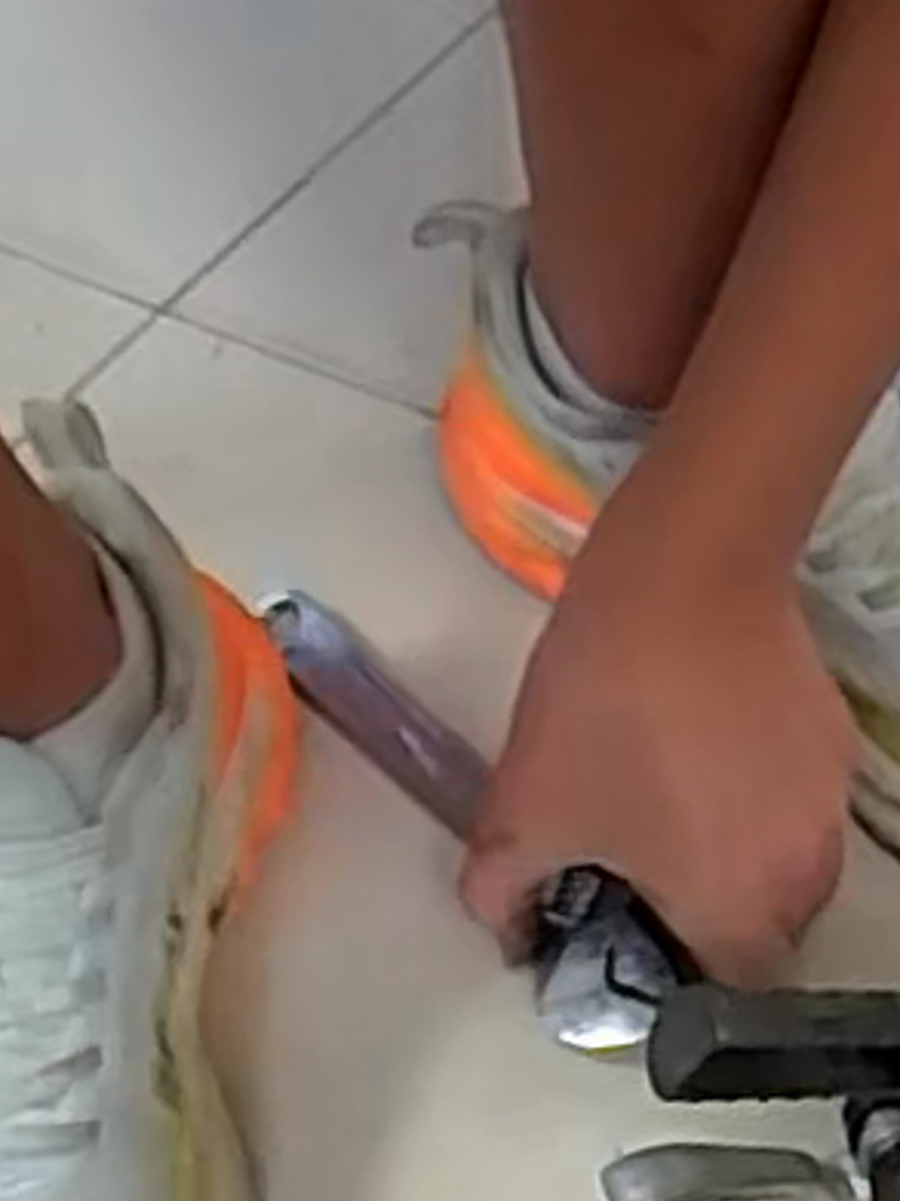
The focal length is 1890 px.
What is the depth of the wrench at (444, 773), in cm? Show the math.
Edges: (270, 597), (651, 1033)
Real size across the line of sight: about 16.2 cm
Apparent size = sqrt((651 - 270)^2 + (1033 - 597)^2) = 579 px
Depth = focal length * real size / apparent size = 1890 * 16.2 / 579 = 52.9 cm
